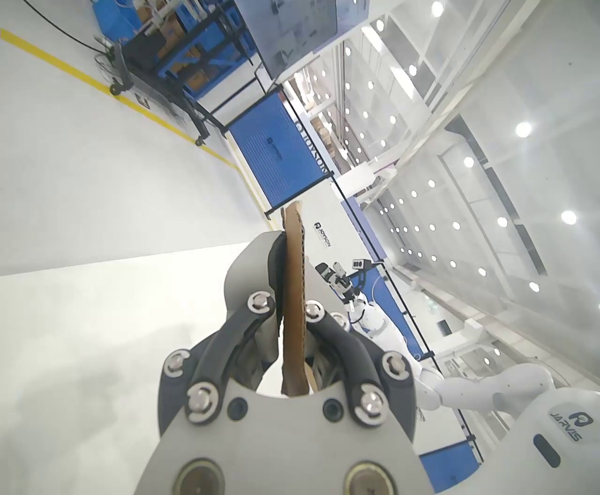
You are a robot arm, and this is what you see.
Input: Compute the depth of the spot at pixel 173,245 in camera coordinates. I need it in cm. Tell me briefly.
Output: In this image, the depth of the spot at pixel 173,245 is roughly 136.4 cm.
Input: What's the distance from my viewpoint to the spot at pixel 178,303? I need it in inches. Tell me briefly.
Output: The spot at pixel 178,303 lies at roughly 14.4 in from the camera.
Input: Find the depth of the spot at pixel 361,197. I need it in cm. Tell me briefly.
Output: Looking through the camera, the spot at pixel 361,197 is about 678.9 cm away.
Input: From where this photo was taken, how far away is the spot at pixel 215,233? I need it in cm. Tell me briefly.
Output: Along the camera's viewing axis, the spot at pixel 215,233 is 188.8 cm out.
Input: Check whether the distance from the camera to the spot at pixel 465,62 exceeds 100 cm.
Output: yes
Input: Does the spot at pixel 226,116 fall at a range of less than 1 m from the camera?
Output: no
